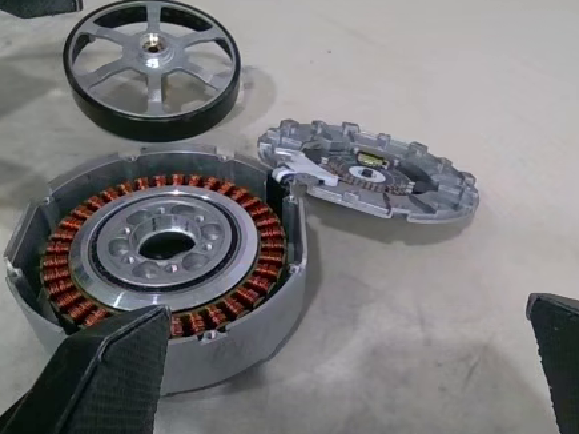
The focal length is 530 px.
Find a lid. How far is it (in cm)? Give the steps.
Location: (377, 175)
Endpoints: (260, 139), (477, 203)
Apparent size = √((477 − 260)² + (203 − 139)²) = 226 px
True size ≈ 8.7 cm
Depth = focal length × true size / apparent size = 530 × 8.7 / 226 = 20.4 cm
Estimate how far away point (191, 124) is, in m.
0.228
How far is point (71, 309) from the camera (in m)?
0.146
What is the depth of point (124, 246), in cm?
16.1
